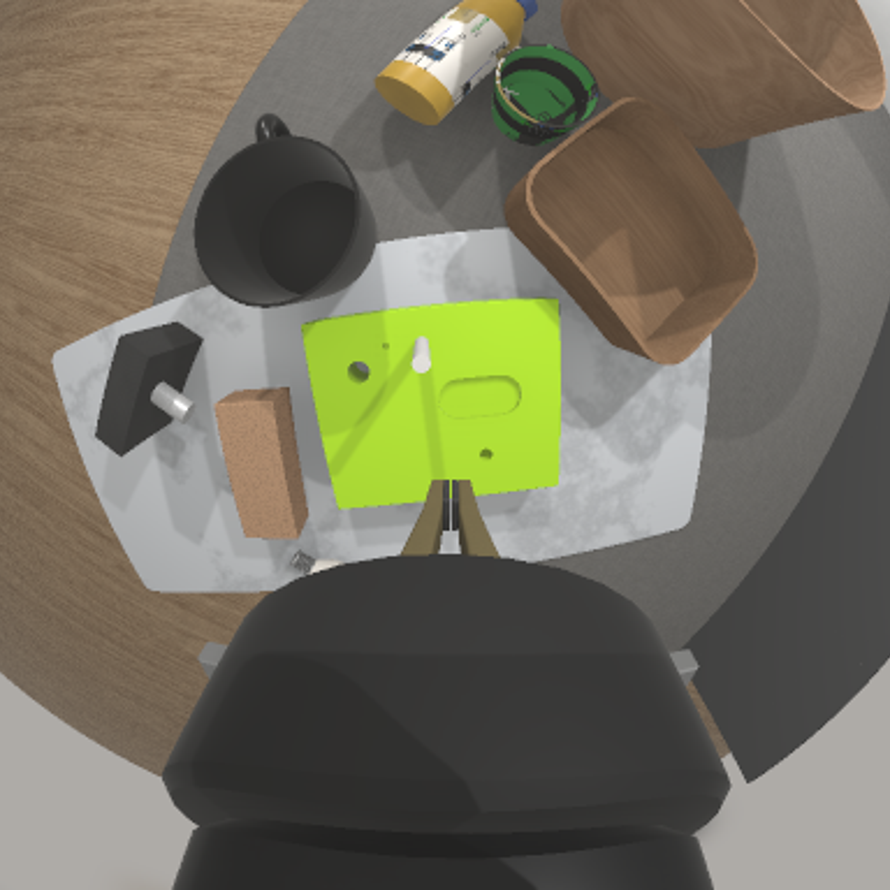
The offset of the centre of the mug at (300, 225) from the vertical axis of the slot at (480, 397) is 0.154 m.
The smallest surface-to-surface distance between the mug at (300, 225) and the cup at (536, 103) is 0.099 m.
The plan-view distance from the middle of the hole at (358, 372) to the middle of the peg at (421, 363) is 0.043 m.
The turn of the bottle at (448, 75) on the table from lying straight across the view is 53 degrees.
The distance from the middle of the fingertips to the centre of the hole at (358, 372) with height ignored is 0.056 m.
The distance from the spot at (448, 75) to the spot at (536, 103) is 0.077 m.
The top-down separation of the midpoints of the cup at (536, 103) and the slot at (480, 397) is 0.209 m.
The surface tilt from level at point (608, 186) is 0 degrees.
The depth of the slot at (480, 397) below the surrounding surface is 0.003 m.
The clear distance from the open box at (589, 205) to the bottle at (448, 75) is 0.065 m.
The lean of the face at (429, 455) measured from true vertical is 90 degrees.
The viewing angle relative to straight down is 23 degrees.
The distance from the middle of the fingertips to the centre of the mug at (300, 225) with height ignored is 0.142 m.
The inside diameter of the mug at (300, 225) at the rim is 0.085 m.
